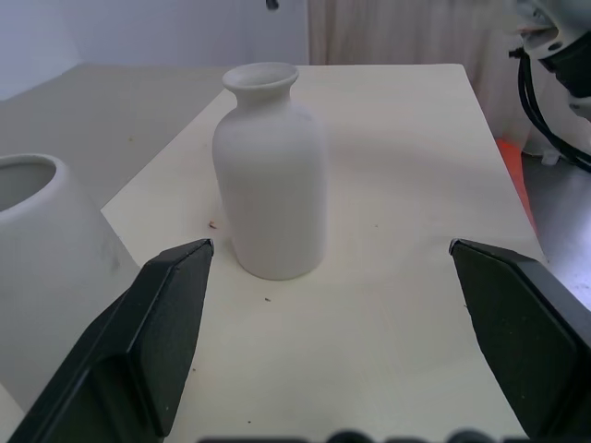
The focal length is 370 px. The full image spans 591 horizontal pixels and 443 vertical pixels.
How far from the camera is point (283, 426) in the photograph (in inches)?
7.38

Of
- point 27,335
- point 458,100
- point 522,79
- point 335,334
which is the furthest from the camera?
point 458,100

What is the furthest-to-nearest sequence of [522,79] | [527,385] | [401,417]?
[522,79], [401,417], [527,385]

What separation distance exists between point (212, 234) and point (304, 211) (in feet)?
0.344

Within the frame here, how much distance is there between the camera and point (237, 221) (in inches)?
9.76

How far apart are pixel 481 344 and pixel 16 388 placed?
0.182m

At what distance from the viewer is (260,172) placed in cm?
21.7

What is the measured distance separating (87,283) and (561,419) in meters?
0.152

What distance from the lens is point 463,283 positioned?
100mm

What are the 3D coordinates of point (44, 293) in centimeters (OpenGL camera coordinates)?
(-9.2, -2.5, -13.0)

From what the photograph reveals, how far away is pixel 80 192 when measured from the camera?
0.142m

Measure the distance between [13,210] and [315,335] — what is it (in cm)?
17.1

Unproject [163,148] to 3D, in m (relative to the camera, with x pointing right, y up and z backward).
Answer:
(-0.170, 0.097, -0.463)

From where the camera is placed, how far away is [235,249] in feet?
0.898

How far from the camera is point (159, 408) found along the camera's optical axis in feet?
0.218

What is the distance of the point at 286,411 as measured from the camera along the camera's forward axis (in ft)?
0.635

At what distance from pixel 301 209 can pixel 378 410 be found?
12.7 cm

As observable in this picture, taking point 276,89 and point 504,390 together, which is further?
point 276,89

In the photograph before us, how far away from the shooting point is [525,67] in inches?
11.81

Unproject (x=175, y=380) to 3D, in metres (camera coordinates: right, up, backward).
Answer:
(-0.025, -0.032, -0.074)

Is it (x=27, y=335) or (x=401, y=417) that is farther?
(x=401, y=417)

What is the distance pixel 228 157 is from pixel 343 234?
0.127m

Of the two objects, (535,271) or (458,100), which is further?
(458,100)
